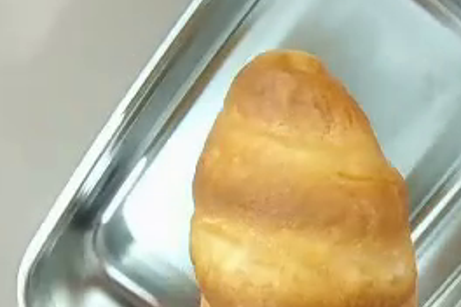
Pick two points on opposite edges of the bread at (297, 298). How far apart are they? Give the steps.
True size ≈ 4.7 cm
Edges: (202, 303), (415, 294)
Size in pixels = √((415 − 202)² + (303 − 294)²) = 213 px
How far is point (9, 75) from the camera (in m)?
0.232
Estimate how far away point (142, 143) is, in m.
0.232
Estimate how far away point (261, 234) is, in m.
0.122
